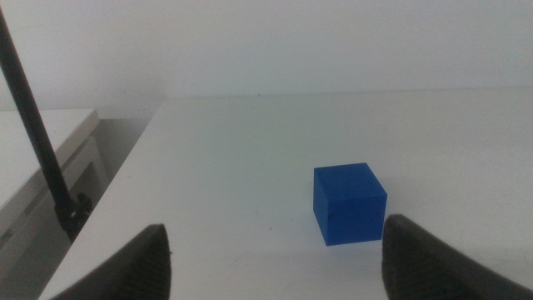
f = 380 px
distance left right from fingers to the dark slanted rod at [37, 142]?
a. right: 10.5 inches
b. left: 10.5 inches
b
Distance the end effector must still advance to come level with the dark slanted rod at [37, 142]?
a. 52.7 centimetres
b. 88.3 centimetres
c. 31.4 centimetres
c
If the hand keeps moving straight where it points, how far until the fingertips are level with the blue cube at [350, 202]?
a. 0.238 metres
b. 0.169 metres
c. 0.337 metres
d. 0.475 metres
b
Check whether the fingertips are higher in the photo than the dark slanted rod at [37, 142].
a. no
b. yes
a
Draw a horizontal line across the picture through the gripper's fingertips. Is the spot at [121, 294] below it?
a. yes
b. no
a
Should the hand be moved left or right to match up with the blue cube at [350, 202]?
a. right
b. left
a
